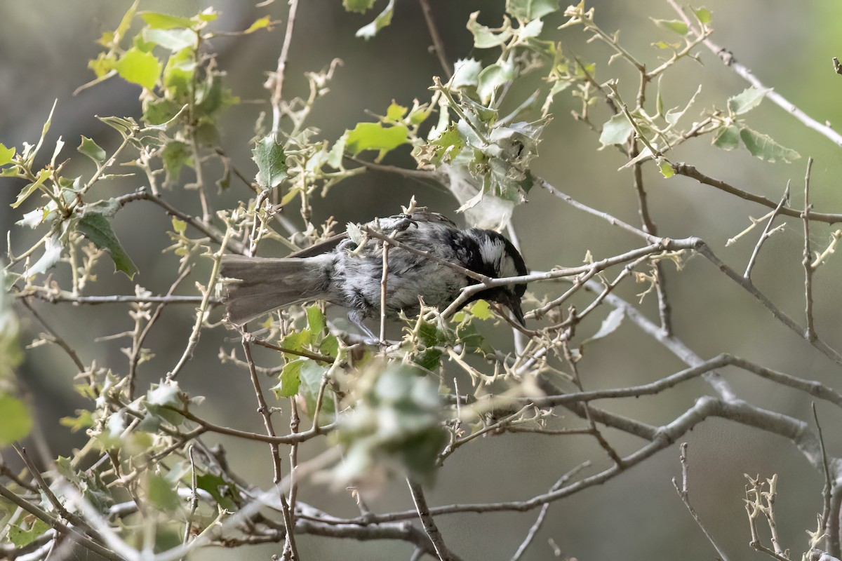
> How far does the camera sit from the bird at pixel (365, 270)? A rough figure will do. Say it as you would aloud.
Four hundred twenty-eight millimetres
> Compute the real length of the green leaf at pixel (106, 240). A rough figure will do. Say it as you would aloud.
Twenty-four millimetres
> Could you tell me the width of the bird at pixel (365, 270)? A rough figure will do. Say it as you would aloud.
Forty-six millimetres
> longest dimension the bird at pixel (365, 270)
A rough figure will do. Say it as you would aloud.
One hundred sixteen millimetres
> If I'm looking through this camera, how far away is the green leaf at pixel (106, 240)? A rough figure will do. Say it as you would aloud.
Three hundred thirty-three millimetres
